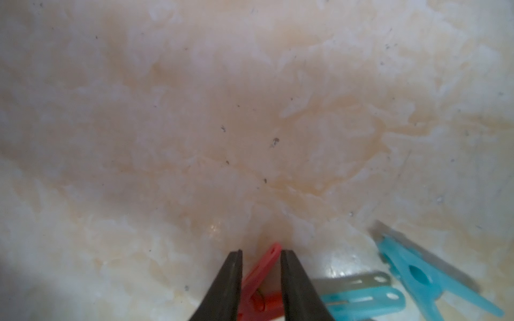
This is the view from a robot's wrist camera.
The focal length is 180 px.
> Gripper vs the red clothespin at (259, 308) in the camera picture: move up or move down to point straight at it?
down
> Should the TCP slide left or right to align with the teal clothespin at (425, 281)?
right
